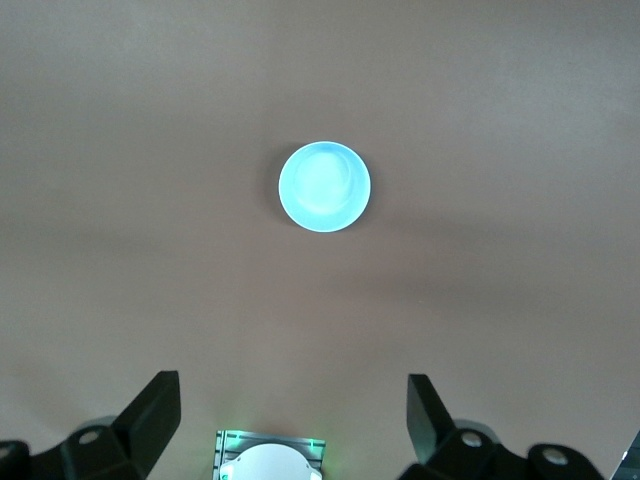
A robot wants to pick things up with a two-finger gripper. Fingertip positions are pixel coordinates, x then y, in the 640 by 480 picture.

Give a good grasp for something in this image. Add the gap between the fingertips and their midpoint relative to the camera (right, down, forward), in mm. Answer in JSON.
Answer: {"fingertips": [[274, 194], [299, 189]], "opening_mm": 36, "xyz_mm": [-49, -69, 538]}

